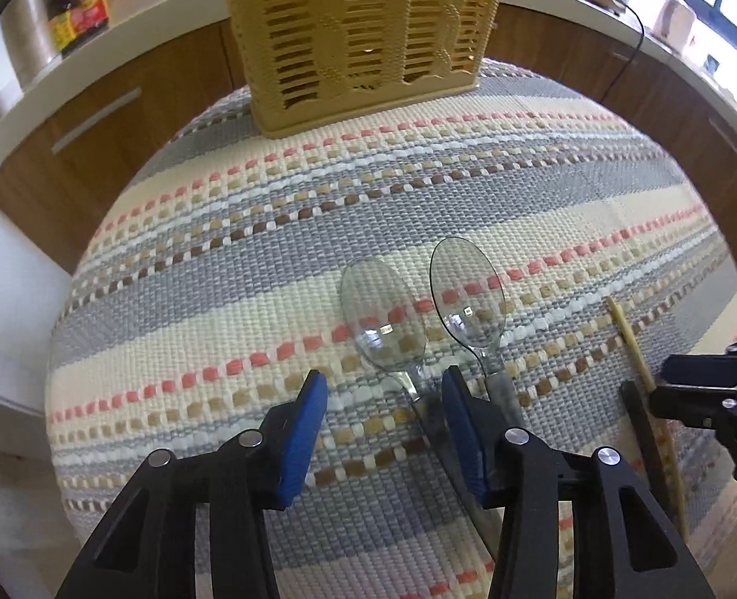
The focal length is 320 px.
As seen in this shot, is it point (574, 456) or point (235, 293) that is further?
point (235, 293)

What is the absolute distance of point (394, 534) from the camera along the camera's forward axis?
0.104 meters

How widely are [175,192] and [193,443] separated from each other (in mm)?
155

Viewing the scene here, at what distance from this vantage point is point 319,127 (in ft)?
0.642

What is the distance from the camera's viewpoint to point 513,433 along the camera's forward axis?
7.5 centimetres

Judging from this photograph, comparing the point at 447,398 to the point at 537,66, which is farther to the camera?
the point at 537,66

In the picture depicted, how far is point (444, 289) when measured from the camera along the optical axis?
146 millimetres

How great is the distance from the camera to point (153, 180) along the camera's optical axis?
0.600 feet

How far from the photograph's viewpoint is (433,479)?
0.372ft

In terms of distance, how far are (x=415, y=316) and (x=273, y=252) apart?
0.077 m

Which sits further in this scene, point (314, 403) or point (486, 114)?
point (486, 114)

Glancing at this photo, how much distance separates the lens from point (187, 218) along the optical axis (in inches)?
6.57

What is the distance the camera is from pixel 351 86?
0.582ft

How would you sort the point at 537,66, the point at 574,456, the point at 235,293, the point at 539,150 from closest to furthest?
the point at 574,456
the point at 235,293
the point at 539,150
the point at 537,66

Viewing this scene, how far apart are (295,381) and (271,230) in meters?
0.080

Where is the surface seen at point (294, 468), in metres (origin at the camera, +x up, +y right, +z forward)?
(-0.045, -0.021, 0.076)

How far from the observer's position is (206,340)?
13.8 centimetres

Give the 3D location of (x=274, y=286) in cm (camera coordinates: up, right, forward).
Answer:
(0.6, -4.5, 14.8)

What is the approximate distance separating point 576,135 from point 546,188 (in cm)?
9.4

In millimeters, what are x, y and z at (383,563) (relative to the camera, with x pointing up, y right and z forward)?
(-110, 4, 99)

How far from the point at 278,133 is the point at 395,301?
14.3 cm

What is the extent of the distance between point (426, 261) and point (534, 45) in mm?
528

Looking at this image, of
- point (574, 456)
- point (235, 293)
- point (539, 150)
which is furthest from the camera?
point (539, 150)
